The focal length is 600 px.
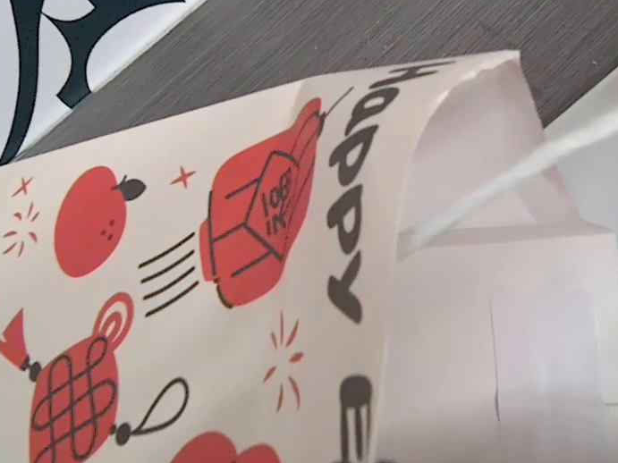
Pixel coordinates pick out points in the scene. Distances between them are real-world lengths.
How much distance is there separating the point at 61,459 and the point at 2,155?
14.00 inches

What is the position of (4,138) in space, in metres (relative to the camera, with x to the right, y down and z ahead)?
(-0.227, -0.068, 0.467)

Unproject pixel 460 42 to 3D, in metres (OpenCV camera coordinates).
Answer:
(0.091, -0.106, 0.342)

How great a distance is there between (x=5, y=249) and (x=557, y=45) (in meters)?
0.28

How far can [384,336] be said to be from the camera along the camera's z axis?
0.324 ft

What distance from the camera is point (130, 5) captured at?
45.1cm

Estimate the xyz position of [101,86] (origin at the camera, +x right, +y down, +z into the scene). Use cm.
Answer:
(-16.2, -11.0, 48.0)

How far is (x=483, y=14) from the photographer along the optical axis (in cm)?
34.3

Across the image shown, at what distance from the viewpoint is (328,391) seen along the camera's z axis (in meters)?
0.10

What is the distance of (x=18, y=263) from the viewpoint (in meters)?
0.23

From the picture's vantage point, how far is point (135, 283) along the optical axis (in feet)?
0.63

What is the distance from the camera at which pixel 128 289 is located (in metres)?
0.19

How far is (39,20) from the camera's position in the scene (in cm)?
42.6

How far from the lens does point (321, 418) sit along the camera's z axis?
10.4 centimetres

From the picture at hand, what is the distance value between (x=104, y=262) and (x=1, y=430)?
0.06 m
